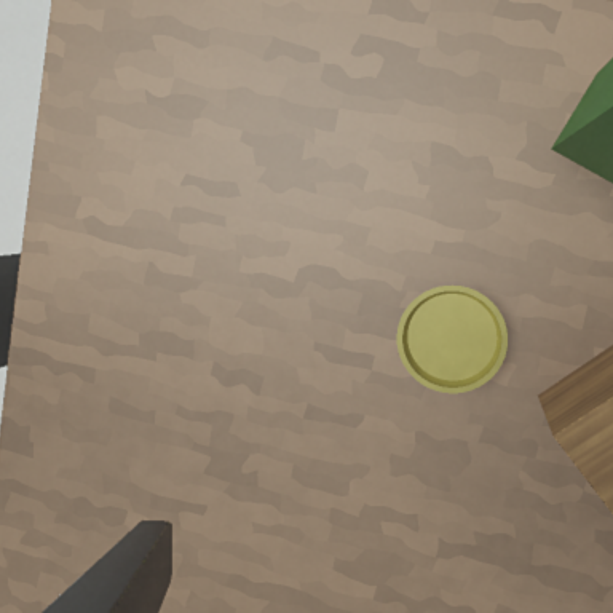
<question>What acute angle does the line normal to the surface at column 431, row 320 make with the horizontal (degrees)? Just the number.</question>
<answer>90</answer>
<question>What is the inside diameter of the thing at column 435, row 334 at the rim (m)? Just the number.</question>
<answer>0.05</answer>
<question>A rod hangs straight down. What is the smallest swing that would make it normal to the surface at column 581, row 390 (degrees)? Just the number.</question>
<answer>90</answer>
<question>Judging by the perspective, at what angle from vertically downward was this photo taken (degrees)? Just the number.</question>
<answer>15</answer>
